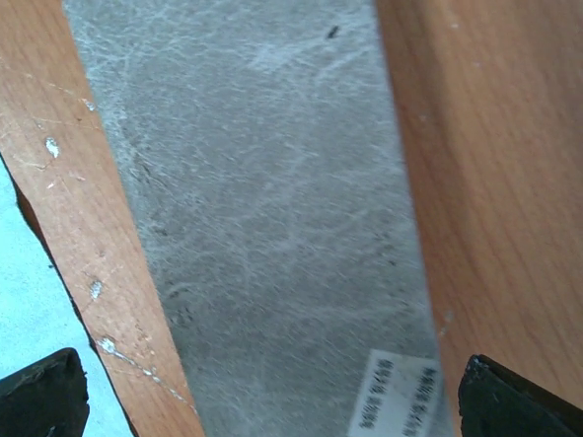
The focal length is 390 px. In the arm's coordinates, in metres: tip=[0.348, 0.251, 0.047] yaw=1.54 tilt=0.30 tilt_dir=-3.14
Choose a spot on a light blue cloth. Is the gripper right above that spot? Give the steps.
Light blue cloth: pixel (14, 315)
Where the gripper would land: (273, 365)
Gap right in the picture ≈ -0.093 m
Gap up in the picture ≈ -0.002 m
Picture right, in the arm's axes = (cos(yaw), sin(yaw)) = (cos(1.54), sin(1.54)) = (0.031, 1.000)
Picture up, in the arm's axes = (-sin(yaw), cos(yaw)) = (-1.000, 0.031)
Move = gap right * picture right + gap up * picture up = -0.093 * (0.031, 1.000) + (-0.002) * (-1.000, 0.031) = (-0.001, -0.093) m
New position = tip + move = (0.348, 0.251) + (-0.001, -0.093) = (0.347, 0.158) m
Length of the move = sqrt((-0.001)^2 + (-0.093)^2) = 0.093 m
Lined up (within 0.02 m)? 0.093 >= 0.02, so no
